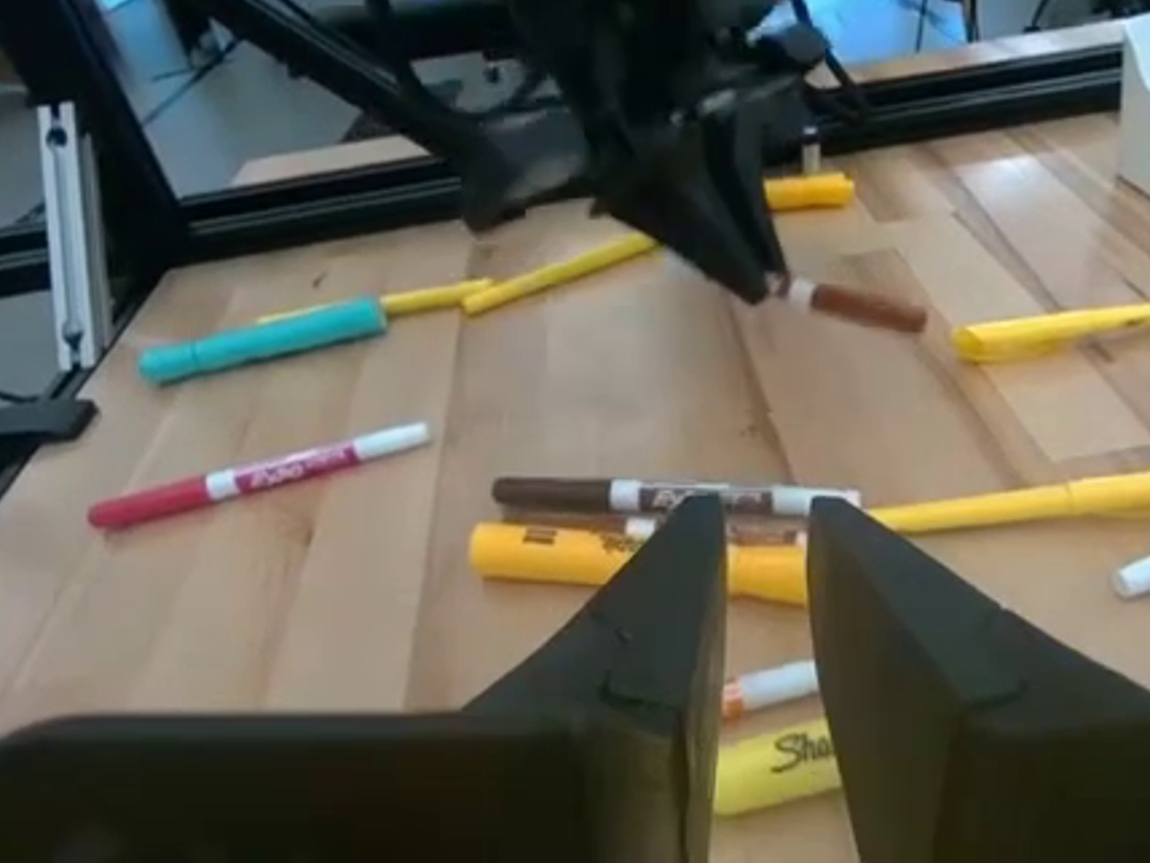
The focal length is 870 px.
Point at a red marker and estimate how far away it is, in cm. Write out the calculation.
Location: (194, 491)
Opposite edges: (89, 520), (426, 432)
Apparent span = sqrt((426 - 89)^2 + (520 - 432)^2) = 348 px
Actual span: about 13.5 cm
Distance = focal length * actual span / apparent span = 870 * 13.5 / 348 = 33.8 cm
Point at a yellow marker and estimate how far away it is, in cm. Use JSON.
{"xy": [1033, 336], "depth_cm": 36.5}
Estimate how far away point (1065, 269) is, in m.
0.423
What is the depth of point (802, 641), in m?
0.268
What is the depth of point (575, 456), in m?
0.352
